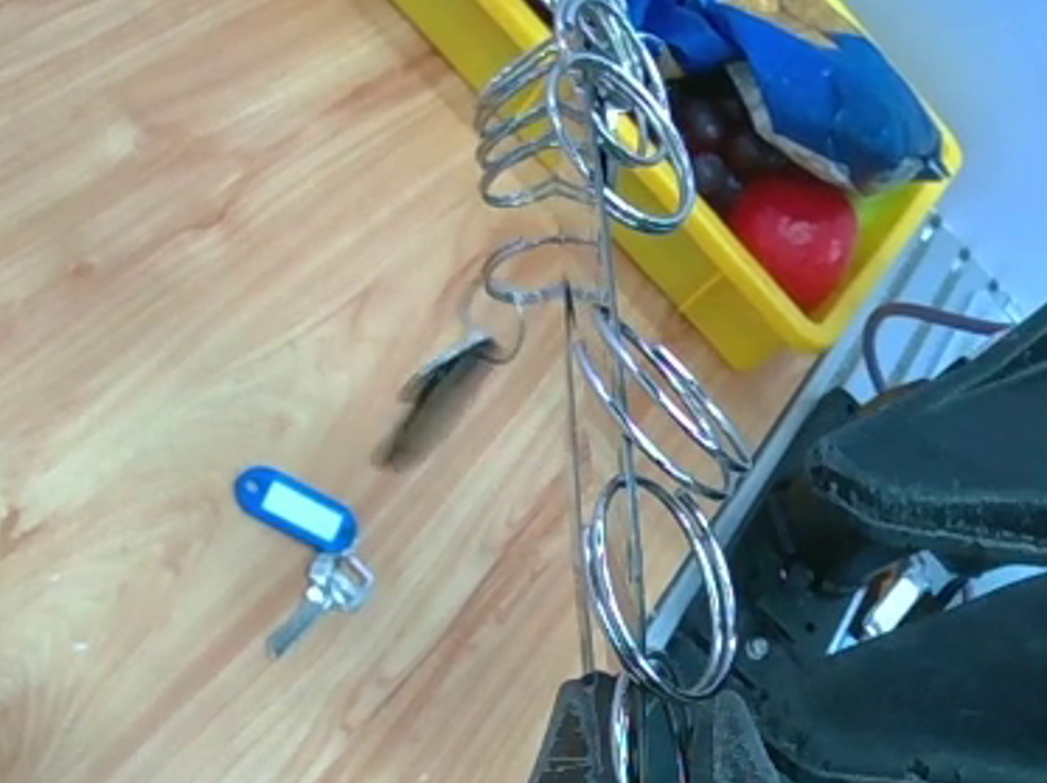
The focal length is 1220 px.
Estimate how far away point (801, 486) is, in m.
0.602
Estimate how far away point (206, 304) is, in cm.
47.6
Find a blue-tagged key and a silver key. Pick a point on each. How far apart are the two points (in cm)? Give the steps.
Blue-tagged key: pixel (282, 500), depth ≈ 46.0 cm
Silver key: pixel (341, 579), depth ≈ 46.6 cm
Offset in the image plane ≈ 3.6 cm
Depth offset = 46.6 - 46.0 = 0.6 cm
Total distance = √(offset in the image plane² + depth offset²) = √(3.6² + 0.6²) = 3.6 cm
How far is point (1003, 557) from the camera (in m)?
0.125
